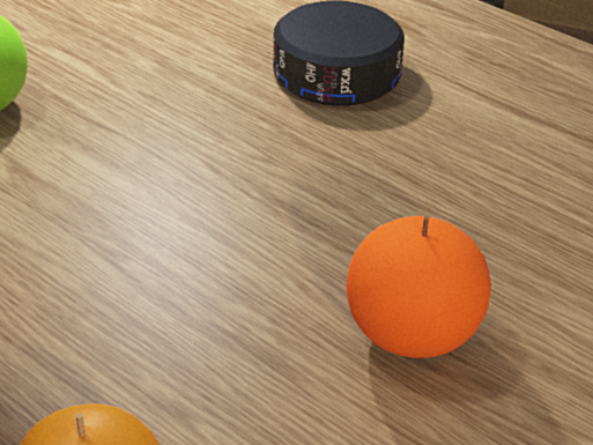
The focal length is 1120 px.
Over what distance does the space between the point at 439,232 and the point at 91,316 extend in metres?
0.177

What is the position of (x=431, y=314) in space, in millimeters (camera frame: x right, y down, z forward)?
(61, 41, 501)

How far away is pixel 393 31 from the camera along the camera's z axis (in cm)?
72.5

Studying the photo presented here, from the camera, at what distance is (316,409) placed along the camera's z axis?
1.681 ft

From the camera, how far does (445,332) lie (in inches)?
19.96

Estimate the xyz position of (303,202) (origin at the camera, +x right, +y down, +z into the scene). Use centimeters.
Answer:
(0.4, -1.1, 63.6)

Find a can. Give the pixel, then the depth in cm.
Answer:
[338, 52], 70.2 cm

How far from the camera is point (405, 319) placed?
1.651 ft

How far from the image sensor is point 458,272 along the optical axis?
50.5 centimetres

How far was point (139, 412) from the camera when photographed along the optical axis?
509 millimetres

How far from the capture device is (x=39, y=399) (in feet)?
1.686

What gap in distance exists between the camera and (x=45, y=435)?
0.425 meters
